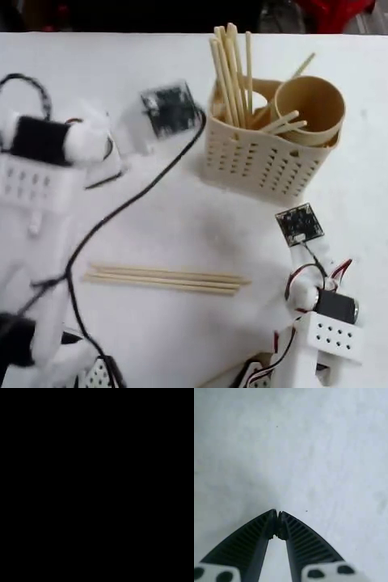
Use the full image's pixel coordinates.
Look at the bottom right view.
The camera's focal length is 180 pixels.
Quick one: depth of the spot at pixel (x=288, y=436)?
A: 6.3 centimeters
B: 3.0 centimeters
C: 13.0 centimeters
D: 1.5 centimeters
C

Are the camera and the spot at pixel (x=197, y=516) separated by more than 5 centimeters?
A: Yes
B: No
A

So how far away from us is the spot at pixel (x=231, y=413) in this picture?
A: 7.2 centimeters
B: 12.0 centimeters
C: 4.3 centimeters
B

What's the depth of the white table near (x=334, y=448) in this frame?
A: 20.7 centimeters
B: 13.9 centimeters
B

From where the camera is, is the spot at pixel (x=291, y=536) the more distant one compared to the spot at pixel (x=351, y=415)?
A: Yes
B: No
B

